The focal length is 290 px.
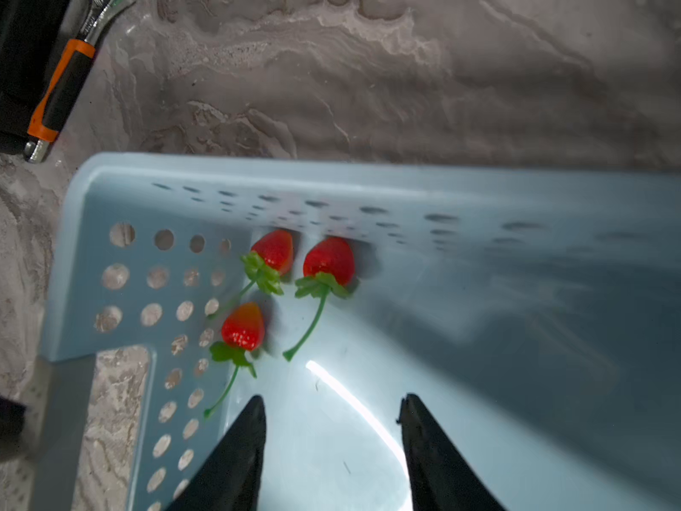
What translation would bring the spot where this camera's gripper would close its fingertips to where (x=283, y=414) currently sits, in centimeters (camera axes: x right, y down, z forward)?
(-3.0, 2.8, 5.4)

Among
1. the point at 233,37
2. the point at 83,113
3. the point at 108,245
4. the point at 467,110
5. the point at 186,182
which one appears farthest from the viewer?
the point at 83,113

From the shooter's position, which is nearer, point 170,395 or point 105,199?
point 105,199

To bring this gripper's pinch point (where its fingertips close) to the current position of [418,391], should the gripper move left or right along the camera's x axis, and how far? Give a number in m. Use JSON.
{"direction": "right", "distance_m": 0.034}

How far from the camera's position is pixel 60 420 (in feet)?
0.322

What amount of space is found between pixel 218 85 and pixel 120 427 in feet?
0.733

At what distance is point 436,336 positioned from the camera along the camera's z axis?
12.4cm

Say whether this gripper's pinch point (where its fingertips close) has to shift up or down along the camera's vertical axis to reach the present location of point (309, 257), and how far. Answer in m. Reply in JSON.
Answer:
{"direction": "up", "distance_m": 0.049}

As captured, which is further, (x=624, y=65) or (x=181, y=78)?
(x=181, y=78)

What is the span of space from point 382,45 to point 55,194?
29.7cm

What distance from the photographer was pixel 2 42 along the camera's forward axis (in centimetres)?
23.0

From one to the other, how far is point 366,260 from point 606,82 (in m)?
0.113

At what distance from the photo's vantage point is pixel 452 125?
128 millimetres

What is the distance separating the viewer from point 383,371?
0.132 meters

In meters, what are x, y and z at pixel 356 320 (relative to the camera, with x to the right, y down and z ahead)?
(0.008, 0.029, 0.138)

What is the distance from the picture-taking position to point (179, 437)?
142 mm

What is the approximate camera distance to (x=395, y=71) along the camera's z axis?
13.9 cm

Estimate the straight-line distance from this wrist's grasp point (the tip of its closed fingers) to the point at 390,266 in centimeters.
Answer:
6.3

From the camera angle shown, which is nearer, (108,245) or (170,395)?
(108,245)

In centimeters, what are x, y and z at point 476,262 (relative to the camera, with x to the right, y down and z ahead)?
(5.7, 0.3, 12.0)

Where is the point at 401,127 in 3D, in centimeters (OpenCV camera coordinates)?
(2.9, -5.7, 13.6)

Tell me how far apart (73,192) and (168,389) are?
8.7 centimetres

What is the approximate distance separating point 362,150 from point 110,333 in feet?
0.427

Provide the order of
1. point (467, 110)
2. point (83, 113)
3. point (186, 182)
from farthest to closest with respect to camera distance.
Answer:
point (83, 113)
point (467, 110)
point (186, 182)

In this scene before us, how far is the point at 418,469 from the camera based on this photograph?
79mm

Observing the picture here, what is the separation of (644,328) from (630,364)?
1.2 cm

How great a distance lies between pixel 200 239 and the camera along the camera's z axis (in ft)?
0.451
